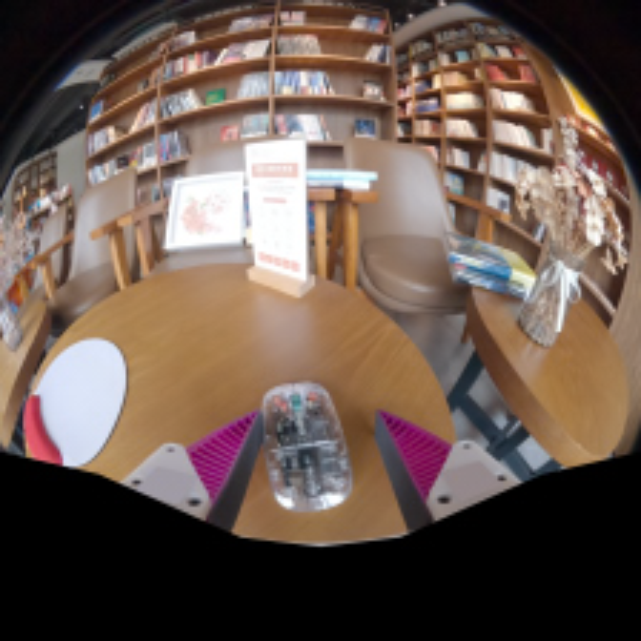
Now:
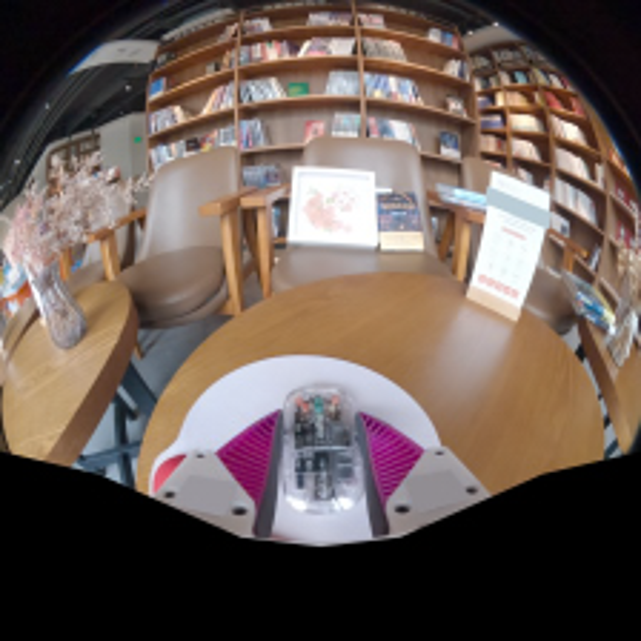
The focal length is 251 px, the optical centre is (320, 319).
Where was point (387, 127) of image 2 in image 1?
[296, 122]
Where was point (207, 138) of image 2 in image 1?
[135, 155]
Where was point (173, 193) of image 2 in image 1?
[91, 216]
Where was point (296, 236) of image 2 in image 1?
[173, 243]
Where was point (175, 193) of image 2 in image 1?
[92, 216]
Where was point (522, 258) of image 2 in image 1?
[289, 224]
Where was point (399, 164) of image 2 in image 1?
hidden
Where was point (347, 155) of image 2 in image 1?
[224, 159]
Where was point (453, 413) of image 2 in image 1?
[145, 384]
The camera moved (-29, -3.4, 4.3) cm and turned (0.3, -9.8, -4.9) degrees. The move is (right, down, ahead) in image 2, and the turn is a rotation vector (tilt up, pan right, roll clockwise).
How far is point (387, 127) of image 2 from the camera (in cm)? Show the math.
Match in image 1: (296, 122)
Lens distortion: too large to triangulate
Depth ≈ 129.7 cm
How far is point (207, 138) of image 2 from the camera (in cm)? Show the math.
Match in image 1: (135, 155)
Lens distortion: too large to triangulate
Depth ≈ 145.4 cm
